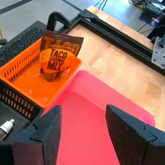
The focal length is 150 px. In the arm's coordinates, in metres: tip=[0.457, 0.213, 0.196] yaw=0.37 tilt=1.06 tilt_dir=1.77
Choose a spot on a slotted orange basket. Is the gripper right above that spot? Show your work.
Slotted orange basket: at (20, 78)
Going straight down, the gripper lands at: (43, 163)
Gap right in the picture ≈ -0.071 m
Gap up in the picture ≈ 0.162 m
Picture right, in the arm's axes = (cos(yaw), sin(yaw)) = (cos(0.37), sin(0.37)) = (0.932, 0.362)
Picture up, in the arm's axes = (-sin(yaw), cos(yaw)) = (-0.362, 0.932)
Move = gap right × picture right + gap up × picture up = -0.071 × (0.932, 0.362) + 0.162 × (-0.362, 0.932) = (-0.125, 0.125) m
Target = tip + move = (0.457, 0.213) + (-0.125, 0.125) = (0.332, 0.338) m
Length of the move = √((-0.125)² + 0.125²) = 0.177 m
Lined up (within 0.02 m)? 0.177 ≥ 0.02, so no
